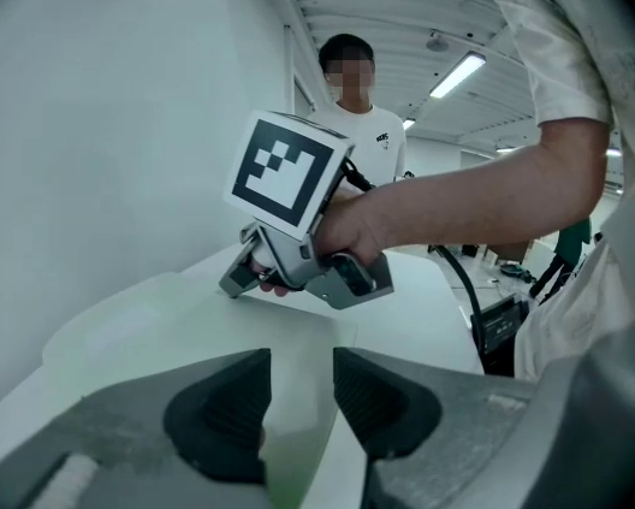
- Does the person at x=360, y=102 fall at a range of less than 13 inches from the camera?
(1) Yes
(2) No
- (2) No
- From the camera, how far is the point at x=290, y=90?
(1) 80.5 inches
(2) 48.1 inches
- (2) 48.1 inches
- Taking the point at x=279, y=144 as the reference, how far behind it is the point at x=336, y=288 in depth?
(1) 8.3 inches
(2) 2.5 inches
(3) 4.5 inches
(4) 15.2 inches
- (2) 2.5 inches
- I wonder if the point at x=229, y=219 is further away from the camera than the point at x=393, y=187.
(1) No
(2) Yes
- (2) Yes
- Can you tell me whether the point at x=237, y=218 or the point at x=291, y=219 is closer to the camera?
(1) the point at x=291, y=219
(2) the point at x=237, y=218
- (1) the point at x=291, y=219
- Work out how far the person at x=360, y=102 is from the point at x=279, y=144.
(1) 26.8 inches
(2) 54.5 inches
- (1) 26.8 inches
